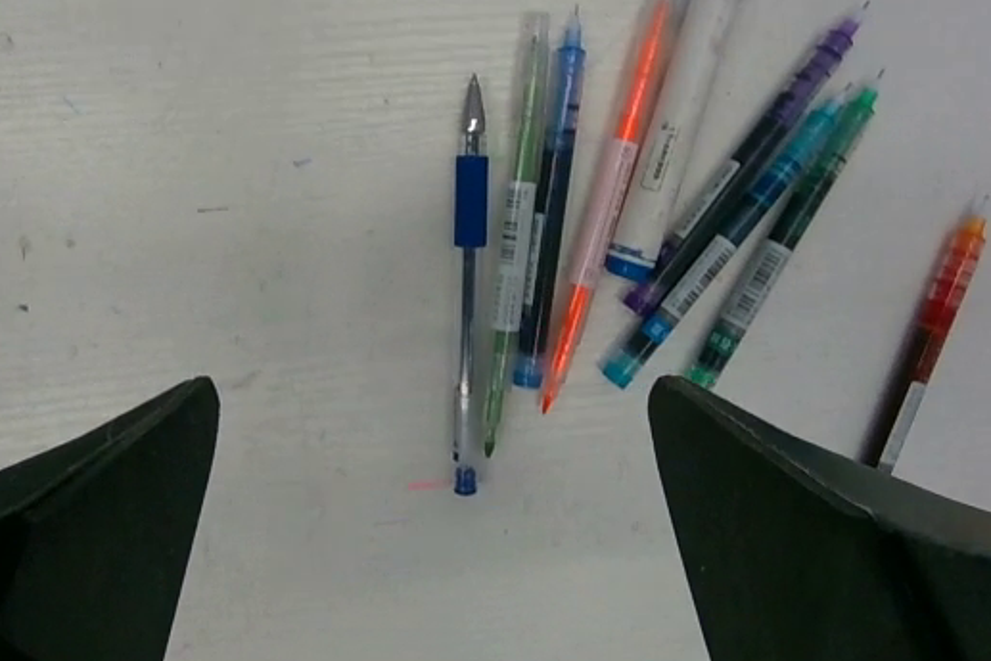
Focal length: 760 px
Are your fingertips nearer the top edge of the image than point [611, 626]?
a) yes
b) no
a) yes
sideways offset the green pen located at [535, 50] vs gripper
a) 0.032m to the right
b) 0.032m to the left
a) 0.032m to the right
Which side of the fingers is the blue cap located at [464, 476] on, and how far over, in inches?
0.4in to the right.
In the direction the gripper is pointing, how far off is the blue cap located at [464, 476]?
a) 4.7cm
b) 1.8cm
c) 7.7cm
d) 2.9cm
d) 2.9cm
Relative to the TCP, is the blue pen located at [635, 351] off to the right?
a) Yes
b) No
a) Yes
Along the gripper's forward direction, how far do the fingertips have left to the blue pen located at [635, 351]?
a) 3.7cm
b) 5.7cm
b) 5.7cm
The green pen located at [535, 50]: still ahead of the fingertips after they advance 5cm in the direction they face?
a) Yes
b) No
a) Yes
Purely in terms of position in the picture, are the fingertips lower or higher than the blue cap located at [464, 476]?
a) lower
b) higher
b) higher
